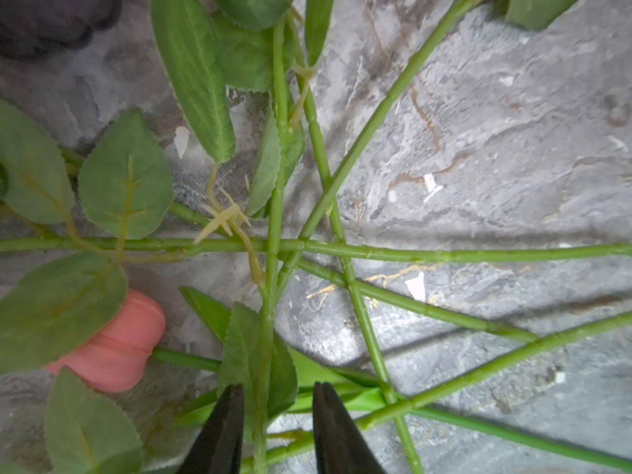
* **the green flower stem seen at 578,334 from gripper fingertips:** 16.6 centimeters
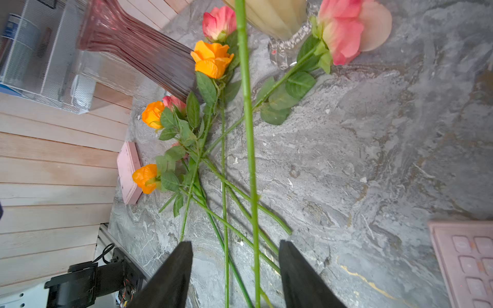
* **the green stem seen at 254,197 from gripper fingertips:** 17.1 centimeters
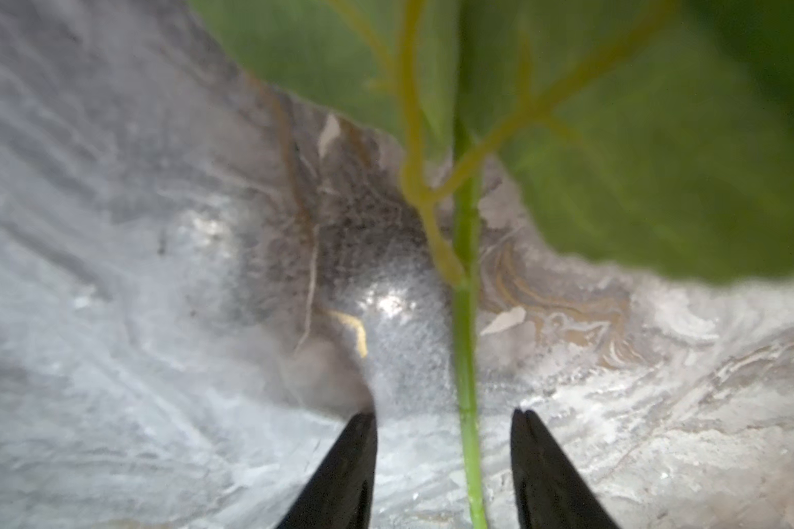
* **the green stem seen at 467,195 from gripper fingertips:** 6.2 centimeters
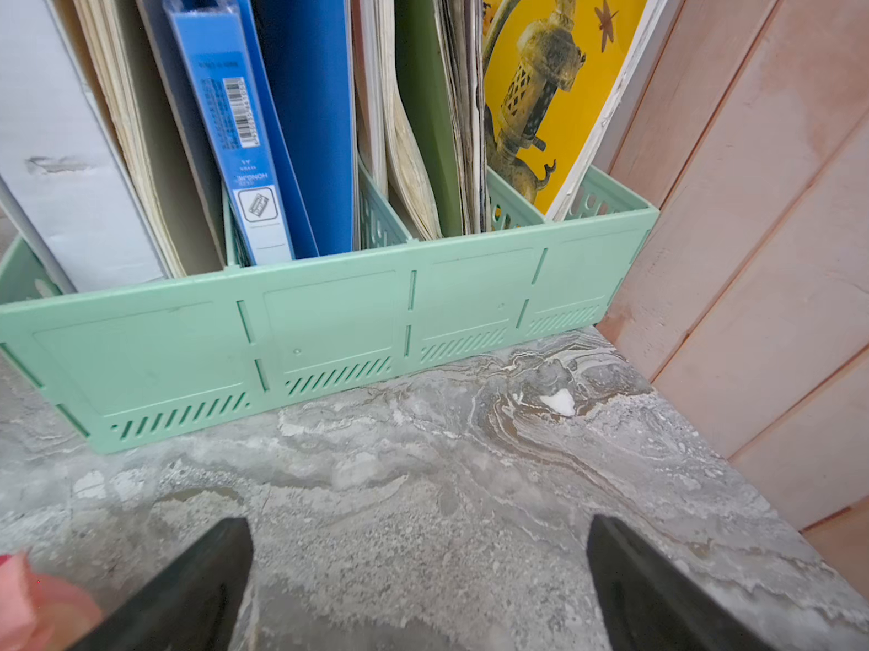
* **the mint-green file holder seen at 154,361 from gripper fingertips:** 13.9 centimeters
